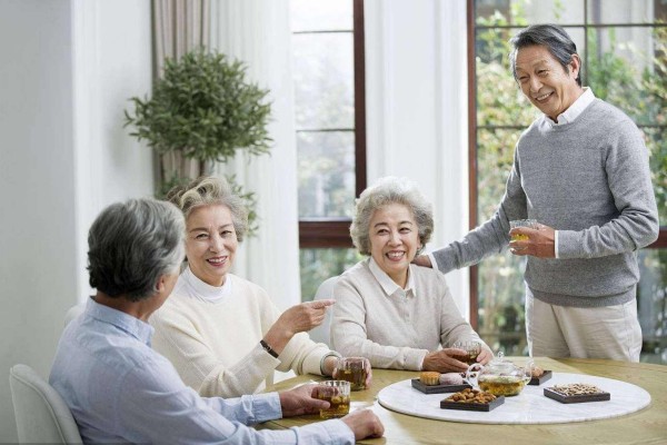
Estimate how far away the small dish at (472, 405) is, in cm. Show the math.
Edges: (439, 405), (503, 403)
True span: about 14.8 cm
Span in the image = sqrt((503 - 439)^2 + (405 - 403)^2) = 64 px
Focal length: about 980 px
Distance = focal length * true span / span in the image = 980 * 14.8 / 64 = 226.6 cm
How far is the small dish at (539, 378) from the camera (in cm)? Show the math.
Edges: (527, 384), (552, 372)
True span: about 7.2 cm
Span in the image = sqrt((552 - 527)^2 + (384 - 372)^2) = 28 px
Distance = focal length * true span / span in the image = 980 * 7.2 / 28 = 252.0 cm
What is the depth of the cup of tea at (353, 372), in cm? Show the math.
Edges: (334, 375), (368, 375)
True span: about 9.1 cm
Span in the image = 368 - 334 = 34 px
Distance = focal length * true span / span in the image = 980 * 9.1 / 34 = 262.3 cm
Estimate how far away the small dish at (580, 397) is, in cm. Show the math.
Edges: (544, 395), (610, 399)
True span: about 15.9 cm
Span in the image = sqrt((610 - 544)^2 + (399 - 395)^2) = 66 px
Distance = focal length * true span / span in the image = 980 * 15.9 / 66 = 236.1 cm
